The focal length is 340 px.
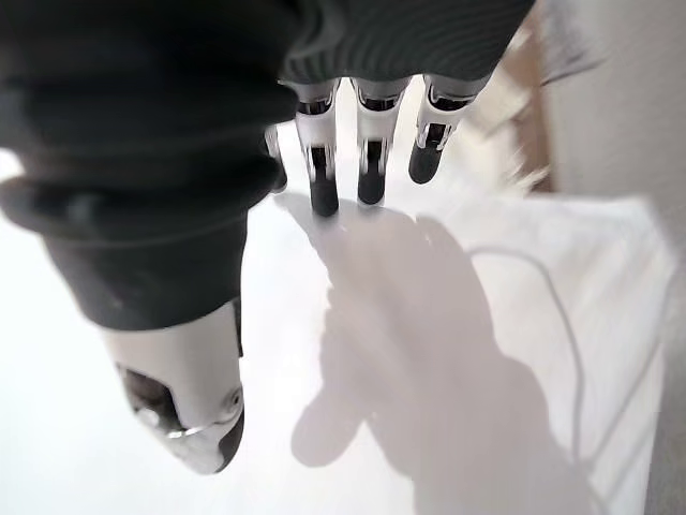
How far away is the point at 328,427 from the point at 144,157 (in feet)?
0.643

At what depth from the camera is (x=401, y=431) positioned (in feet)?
0.687

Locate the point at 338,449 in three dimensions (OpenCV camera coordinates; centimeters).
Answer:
(0.7, 10.5, 20.3)

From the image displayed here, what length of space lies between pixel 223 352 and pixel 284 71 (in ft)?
0.193

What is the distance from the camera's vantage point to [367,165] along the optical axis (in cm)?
17.4

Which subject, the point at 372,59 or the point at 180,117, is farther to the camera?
the point at 372,59

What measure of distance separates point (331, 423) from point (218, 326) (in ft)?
0.531

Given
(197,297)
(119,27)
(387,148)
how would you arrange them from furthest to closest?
(387,148) → (197,297) → (119,27)

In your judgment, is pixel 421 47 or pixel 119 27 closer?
pixel 119 27

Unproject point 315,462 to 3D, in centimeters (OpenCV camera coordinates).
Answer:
(-0.7, 11.1, 20.0)

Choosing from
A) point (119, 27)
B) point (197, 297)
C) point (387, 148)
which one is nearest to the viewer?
point (119, 27)

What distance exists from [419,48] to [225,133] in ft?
0.166

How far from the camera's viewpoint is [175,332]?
64 millimetres

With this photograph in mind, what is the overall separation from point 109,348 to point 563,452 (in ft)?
0.847

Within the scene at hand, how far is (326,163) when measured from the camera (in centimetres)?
17.0

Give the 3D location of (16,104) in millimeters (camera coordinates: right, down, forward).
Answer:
(-38, -21, 41)

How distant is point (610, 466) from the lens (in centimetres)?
20.7

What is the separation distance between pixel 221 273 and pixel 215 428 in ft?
0.139

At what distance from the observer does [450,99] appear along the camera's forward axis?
0.410ft

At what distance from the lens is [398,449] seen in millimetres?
206

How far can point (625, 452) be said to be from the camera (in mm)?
210

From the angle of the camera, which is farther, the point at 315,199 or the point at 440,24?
the point at 315,199

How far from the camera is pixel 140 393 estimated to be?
0.071 metres
